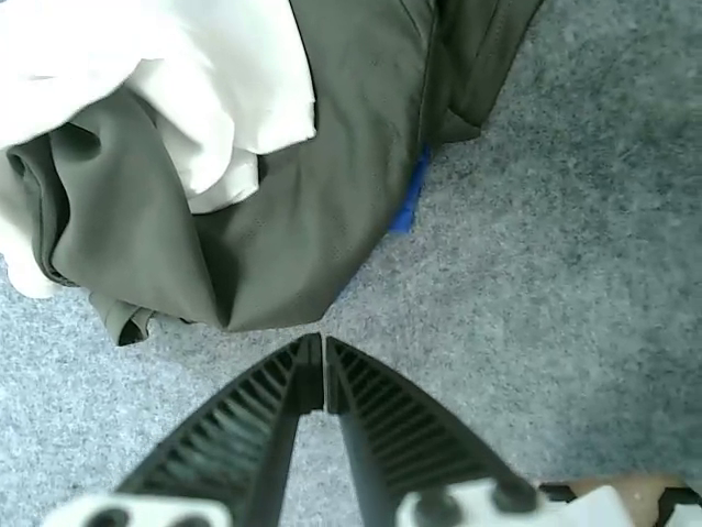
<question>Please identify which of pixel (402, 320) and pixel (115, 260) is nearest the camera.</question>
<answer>Pixel (115, 260).</answer>
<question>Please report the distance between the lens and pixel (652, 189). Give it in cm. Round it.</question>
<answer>22 cm.</answer>
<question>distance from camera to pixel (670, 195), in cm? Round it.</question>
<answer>22 cm.</answer>
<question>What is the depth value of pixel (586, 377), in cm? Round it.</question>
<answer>23 cm.</answer>
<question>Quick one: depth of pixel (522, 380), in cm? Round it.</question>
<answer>24 cm.</answer>
